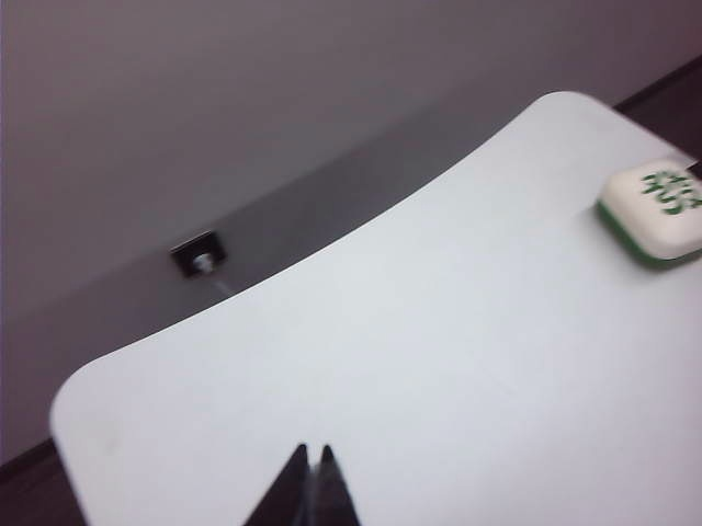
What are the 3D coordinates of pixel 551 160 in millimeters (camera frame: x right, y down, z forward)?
(229, -125, 599)

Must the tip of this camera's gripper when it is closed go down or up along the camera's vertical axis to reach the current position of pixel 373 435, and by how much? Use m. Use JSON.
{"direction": "down", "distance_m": 0.107}

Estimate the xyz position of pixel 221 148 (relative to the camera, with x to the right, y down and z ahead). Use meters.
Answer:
(-0.220, -0.184, 0.790)

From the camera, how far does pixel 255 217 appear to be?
94.3 cm

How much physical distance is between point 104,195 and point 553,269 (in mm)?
617

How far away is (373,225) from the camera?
555mm

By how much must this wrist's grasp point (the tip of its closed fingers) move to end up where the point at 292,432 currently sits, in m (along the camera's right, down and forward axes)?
(-0.049, 0.106, 0.332)

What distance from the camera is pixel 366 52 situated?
83.1 centimetres

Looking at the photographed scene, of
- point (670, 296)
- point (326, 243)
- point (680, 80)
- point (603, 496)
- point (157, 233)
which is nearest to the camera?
point (603, 496)

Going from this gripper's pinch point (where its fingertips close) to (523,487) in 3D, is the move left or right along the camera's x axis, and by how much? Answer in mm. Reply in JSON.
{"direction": "right", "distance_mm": 138}

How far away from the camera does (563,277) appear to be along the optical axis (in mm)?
505

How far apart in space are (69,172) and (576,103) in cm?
67.9

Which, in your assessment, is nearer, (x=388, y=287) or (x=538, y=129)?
(x=388, y=287)

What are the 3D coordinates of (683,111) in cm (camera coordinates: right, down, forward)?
(103.3, -49.0, 159.5)

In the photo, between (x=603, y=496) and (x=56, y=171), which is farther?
(x=56, y=171)

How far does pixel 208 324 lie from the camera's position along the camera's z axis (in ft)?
1.608

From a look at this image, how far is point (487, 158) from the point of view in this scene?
1.987 feet

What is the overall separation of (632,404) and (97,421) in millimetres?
463

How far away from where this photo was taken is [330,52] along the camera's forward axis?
78.5 centimetres

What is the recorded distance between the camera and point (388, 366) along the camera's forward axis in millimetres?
457

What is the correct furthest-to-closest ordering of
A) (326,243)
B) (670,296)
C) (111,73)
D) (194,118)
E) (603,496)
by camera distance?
(326,243) > (194,118) > (111,73) > (670,296) > (603,496)

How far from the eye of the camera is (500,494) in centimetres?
39.1

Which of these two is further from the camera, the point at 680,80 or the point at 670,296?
the point at 680,80

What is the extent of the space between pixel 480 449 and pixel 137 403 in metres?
0.302

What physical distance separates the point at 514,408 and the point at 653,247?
0.681ft

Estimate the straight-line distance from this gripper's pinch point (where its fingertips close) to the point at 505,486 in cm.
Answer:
35.2

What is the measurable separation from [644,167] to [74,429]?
598mm
